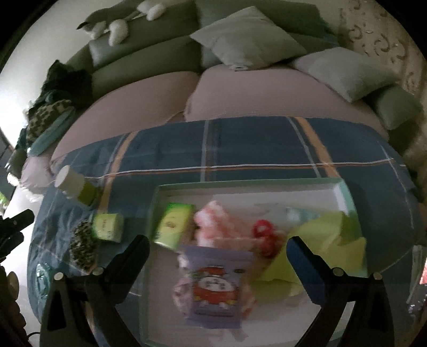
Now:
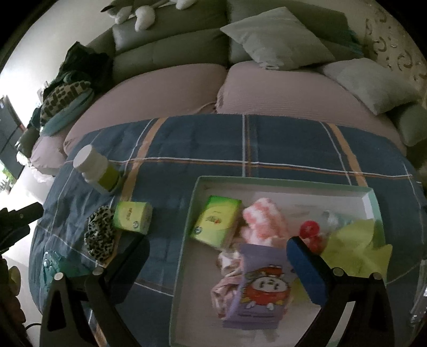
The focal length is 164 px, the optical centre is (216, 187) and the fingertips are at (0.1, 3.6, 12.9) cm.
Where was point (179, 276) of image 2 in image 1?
[145, 278]
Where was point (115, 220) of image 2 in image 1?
[94, 232]
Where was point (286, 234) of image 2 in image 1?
[236, 235]
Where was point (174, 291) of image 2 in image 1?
[141, 291]
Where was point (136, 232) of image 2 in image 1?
[110, 240]
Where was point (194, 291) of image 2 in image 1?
[160, 292]
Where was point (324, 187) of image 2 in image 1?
[286, 183]
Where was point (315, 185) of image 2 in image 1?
[275, 183]
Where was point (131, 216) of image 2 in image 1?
[105, 227]
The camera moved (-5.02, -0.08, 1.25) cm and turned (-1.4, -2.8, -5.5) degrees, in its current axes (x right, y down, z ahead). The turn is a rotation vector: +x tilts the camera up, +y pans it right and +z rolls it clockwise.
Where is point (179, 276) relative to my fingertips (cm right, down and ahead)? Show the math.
In image 1: (145, 278)
Lens distortion: too large to triangulate
Depth ≈ 16.9 cm
Right of the camera ≈ -4.3 cm
Down from the camera ≈ 10.4 cm
From the fingertips = (right, down, depth) - fingertips = (-4.3, 10.4, 16.9) - (0.1, 3.6, 12.9) = (-4.4, 6.8, 4.0) cm
Between the fingers? no
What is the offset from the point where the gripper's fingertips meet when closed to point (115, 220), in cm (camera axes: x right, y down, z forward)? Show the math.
In image 1: (94, 232)
Lens distortion: too large to triangulate
Depth ≈ 21.8 cm
Right of the camera ≈ -15.7 cm
Down from the camera ≈ 5.2 cm
From the fingertips = (right, down, depth) - fingertips = (-15.7, 5.2, 21.8) - (0.1, 3.6, 12.9) = (-15.8, 1.6, 8.9) cm
Between the fingers? no
